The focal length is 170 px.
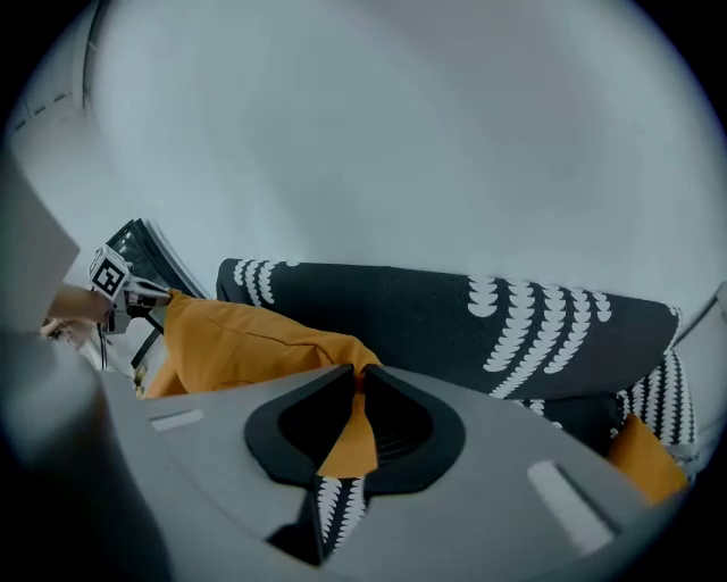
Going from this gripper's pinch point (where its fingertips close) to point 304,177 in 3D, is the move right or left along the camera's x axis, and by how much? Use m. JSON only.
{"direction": "left", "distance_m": 0.090}

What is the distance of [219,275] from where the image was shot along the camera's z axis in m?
0.501

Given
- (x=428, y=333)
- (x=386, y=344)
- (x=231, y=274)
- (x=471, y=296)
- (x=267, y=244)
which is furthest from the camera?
(x=231, y=274)

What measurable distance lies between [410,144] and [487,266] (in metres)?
0.214

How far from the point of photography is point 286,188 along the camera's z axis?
0.274m

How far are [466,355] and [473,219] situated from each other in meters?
0.224

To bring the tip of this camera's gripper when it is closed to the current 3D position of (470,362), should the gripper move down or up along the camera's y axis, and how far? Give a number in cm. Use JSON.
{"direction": "down", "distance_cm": 8.5}

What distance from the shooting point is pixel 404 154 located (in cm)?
18.7

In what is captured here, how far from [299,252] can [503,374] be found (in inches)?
19.59

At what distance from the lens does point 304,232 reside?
331 millimetres

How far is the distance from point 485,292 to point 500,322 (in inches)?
2.05

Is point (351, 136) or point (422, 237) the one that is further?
point (422, 237)

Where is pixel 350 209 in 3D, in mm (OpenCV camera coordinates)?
(-21, -126, 268)

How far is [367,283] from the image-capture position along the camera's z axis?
30.1cm

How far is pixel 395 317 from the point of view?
28.8 cm

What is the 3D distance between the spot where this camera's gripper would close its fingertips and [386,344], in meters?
0.228

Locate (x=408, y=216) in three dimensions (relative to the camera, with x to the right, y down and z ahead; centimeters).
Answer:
(6.8, -10.5, 24.3)

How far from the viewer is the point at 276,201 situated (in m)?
0.301

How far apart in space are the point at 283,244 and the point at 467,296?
38.7 centimetres

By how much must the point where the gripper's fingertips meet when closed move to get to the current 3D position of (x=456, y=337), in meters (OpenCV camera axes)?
(0.159, 0.030, 0.150)

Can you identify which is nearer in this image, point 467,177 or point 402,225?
point 467,177

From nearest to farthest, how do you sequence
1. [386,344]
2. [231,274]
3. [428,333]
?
[428,333] < [386,344] < [231,274]

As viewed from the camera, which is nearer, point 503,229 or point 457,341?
point 503,229

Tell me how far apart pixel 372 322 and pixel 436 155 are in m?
0.277

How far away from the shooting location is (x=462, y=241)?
0.236 m

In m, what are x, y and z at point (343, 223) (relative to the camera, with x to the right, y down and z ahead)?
(-0.034, -0.110, 0.289)

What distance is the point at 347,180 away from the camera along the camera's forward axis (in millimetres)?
236
